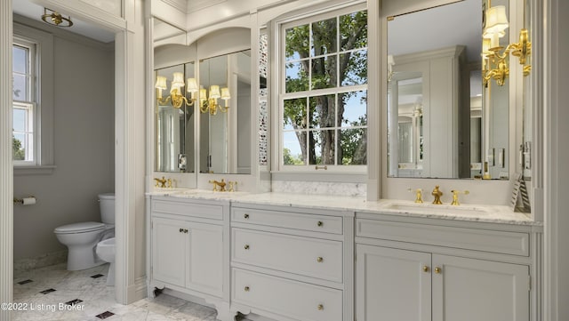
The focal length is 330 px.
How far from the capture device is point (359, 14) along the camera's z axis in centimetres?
259

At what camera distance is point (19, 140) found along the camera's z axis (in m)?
3.57

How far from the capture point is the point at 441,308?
1751mm

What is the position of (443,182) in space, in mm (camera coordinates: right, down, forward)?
(1075, 151, 2234)

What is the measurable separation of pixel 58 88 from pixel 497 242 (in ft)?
14.7

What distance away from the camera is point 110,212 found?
156 inches

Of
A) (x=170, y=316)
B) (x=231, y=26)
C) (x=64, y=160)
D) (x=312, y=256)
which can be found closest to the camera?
(x=312, y=256)

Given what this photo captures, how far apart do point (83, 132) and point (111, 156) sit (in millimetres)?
468

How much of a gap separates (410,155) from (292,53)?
53.6 inches

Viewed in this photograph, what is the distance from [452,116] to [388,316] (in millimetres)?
1348

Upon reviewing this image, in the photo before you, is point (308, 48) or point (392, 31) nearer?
point (392, 31)

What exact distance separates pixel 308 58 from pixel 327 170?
3.23ft

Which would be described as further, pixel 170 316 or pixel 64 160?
pixel 64 160

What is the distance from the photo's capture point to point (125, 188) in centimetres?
280

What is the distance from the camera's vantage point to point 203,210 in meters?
2.61

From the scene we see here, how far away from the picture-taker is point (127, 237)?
280 cm

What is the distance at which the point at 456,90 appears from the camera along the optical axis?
2.20 m

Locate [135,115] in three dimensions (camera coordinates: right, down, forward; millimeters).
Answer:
(-1296, -395, 2871)

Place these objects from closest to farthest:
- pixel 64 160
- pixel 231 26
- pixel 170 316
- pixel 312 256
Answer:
pixel 312 256, pixel 170 316, pixel 231 26, pixel 64 160

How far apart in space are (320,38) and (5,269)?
113 inches

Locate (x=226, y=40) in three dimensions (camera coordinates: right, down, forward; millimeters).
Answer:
(-567, -1169, 3213)

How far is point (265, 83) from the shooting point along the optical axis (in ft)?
9.64

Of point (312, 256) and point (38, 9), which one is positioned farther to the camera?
point (38, 9)
